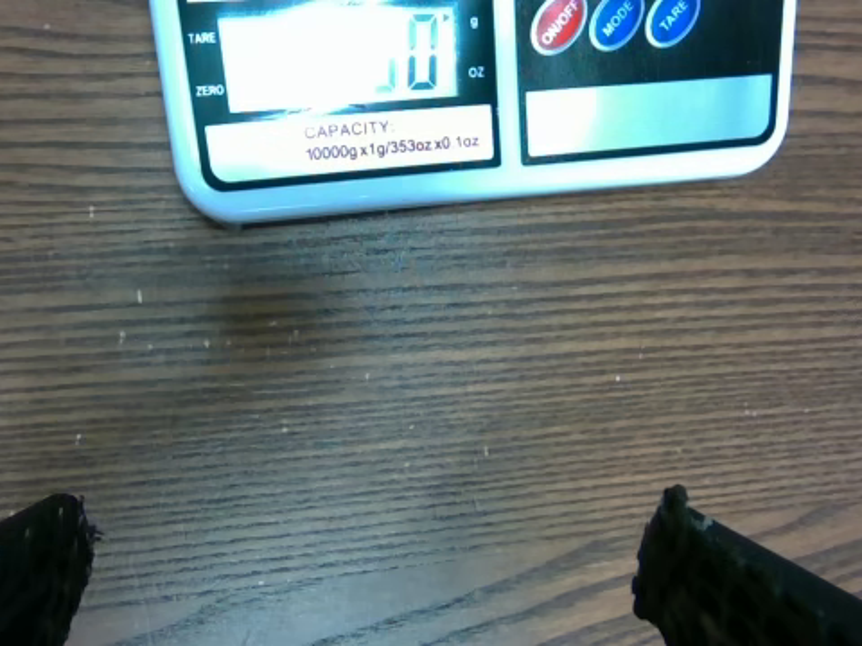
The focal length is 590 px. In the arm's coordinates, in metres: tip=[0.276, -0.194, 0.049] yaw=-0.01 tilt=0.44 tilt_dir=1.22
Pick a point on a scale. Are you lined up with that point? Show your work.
Scale: pixel (392, 104)
Where the gripper would land: (336, 442)
Gap right in the image ≈ 0.009 m
Gap up in the image ≈ 0.082 m
Image right, in the arm's axes = (cos(yaw), sin(yaw)) = (cos(-0.01), sin(-0.01)) = (1.000, -0.010)
Image up, in the arm's axes = (-sin(yaw), cos(yaw)) = (0.010, 1.000)
Move = gap right × image right + gap up × image up = 0.009 × (1.000, -0.010) + 0.082 × (0.010, 1.000) = (0.010, 0.082) m
Goal = tip + move = (0.276, -0.194) + (0.010, 0.082) = (0.286, -0.112) m
Length of the move = √(0.010² + 0.082²) = 0.083 m
Lined up (within 0.02 m)? 0.083 ≥ 0.02, so no
